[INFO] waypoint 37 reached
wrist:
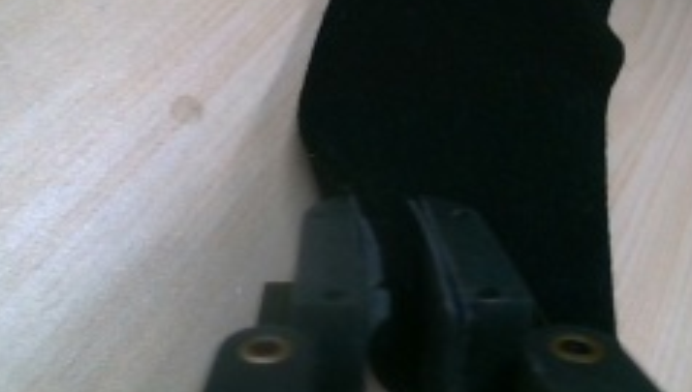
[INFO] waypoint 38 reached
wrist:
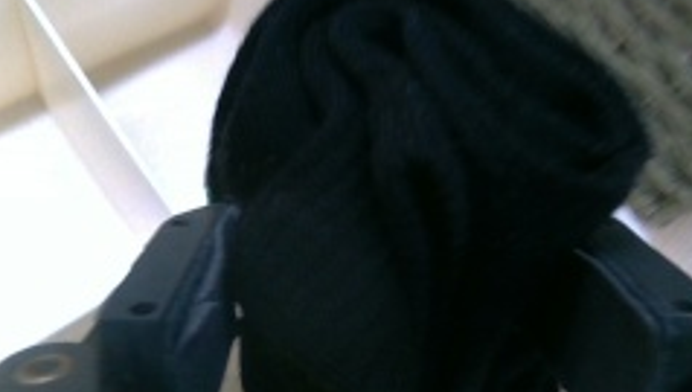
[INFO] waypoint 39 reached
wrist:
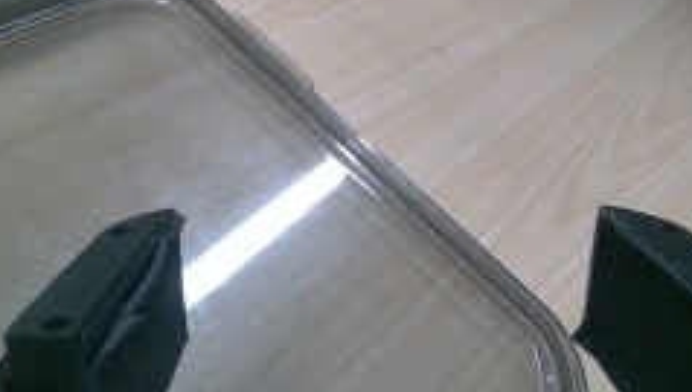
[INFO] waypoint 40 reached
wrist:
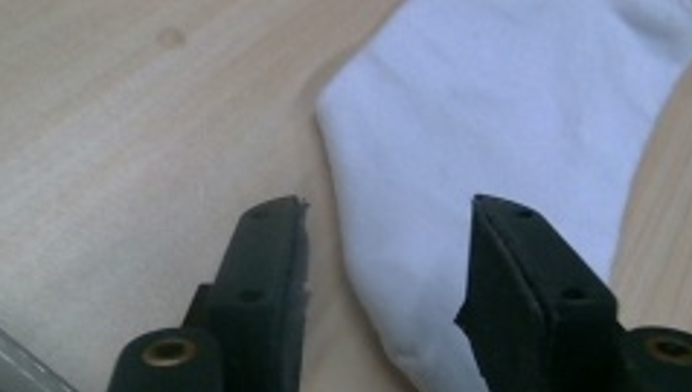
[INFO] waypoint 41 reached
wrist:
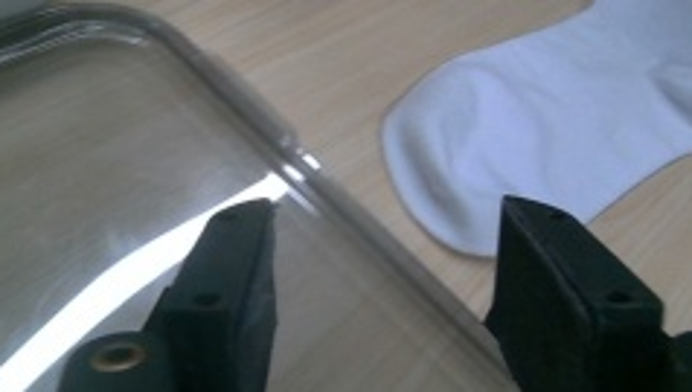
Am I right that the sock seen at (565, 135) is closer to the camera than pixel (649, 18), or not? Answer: Yes
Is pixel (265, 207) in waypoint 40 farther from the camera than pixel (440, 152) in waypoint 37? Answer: No
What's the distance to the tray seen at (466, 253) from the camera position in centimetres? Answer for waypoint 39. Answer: ~19.3cm
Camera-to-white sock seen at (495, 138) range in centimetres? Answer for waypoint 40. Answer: ~16.5cm
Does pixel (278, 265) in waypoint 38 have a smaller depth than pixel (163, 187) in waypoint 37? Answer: Yes
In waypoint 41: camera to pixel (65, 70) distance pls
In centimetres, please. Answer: ~18.2cm
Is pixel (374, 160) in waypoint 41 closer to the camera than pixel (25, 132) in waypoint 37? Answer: No
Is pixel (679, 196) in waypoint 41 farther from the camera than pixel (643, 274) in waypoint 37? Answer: Yes
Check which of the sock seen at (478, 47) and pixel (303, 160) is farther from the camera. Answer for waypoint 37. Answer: The sock seen at (478, 47)
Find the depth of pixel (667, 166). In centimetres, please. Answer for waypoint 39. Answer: ~25.3cm
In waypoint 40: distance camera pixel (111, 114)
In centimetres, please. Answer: ~12.5cm
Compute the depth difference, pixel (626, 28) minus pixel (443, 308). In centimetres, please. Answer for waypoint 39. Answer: ~12.2cm
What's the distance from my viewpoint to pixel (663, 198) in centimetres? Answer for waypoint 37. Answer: ~17.0cm
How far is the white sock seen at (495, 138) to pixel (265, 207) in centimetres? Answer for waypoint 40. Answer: ~8.6cm
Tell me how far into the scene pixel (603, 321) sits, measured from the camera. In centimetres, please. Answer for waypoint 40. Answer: ~7.2cm
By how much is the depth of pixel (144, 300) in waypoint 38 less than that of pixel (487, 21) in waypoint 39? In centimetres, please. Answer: 20.2cm
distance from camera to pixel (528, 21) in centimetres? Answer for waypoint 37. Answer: ~16.7cm
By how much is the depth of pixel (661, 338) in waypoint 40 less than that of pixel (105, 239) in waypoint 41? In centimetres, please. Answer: 8.7cm
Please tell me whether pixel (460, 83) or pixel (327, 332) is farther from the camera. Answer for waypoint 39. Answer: Pixel (460, 83)
